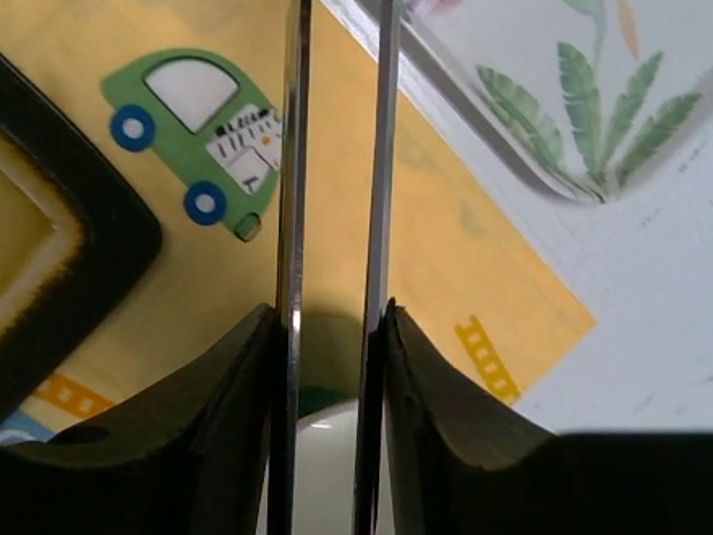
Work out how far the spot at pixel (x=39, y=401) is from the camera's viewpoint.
0.280 m

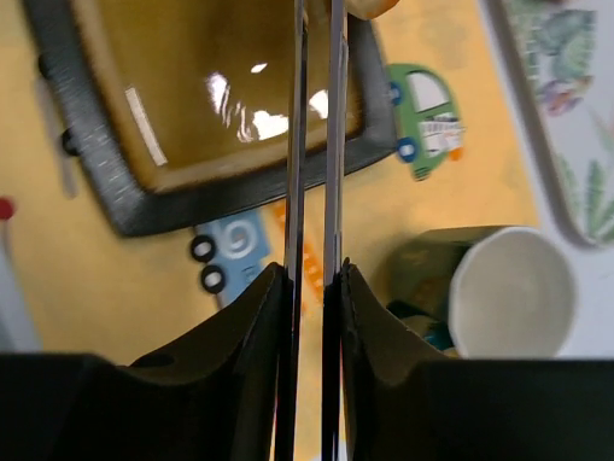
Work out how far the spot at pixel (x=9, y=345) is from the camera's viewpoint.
0.285 m

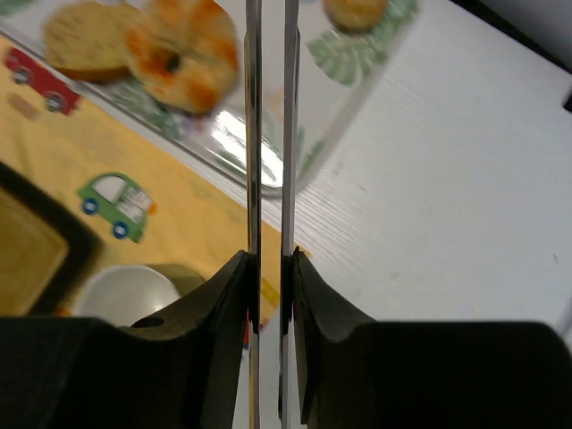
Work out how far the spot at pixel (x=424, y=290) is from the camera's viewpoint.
0.362 m

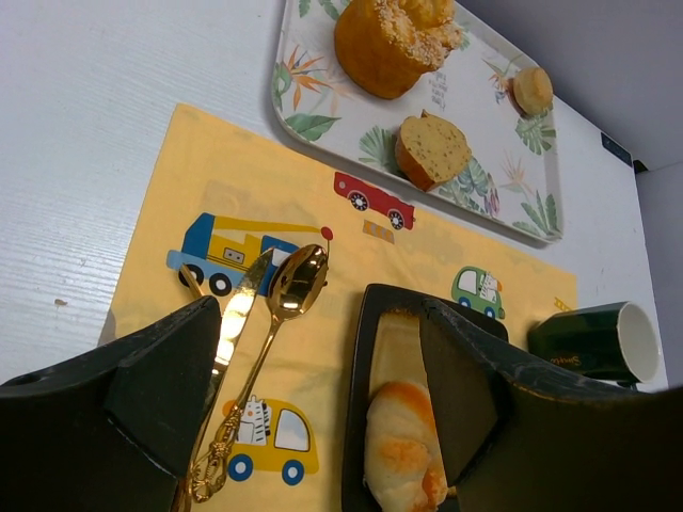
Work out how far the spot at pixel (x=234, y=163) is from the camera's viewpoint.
0.356 m

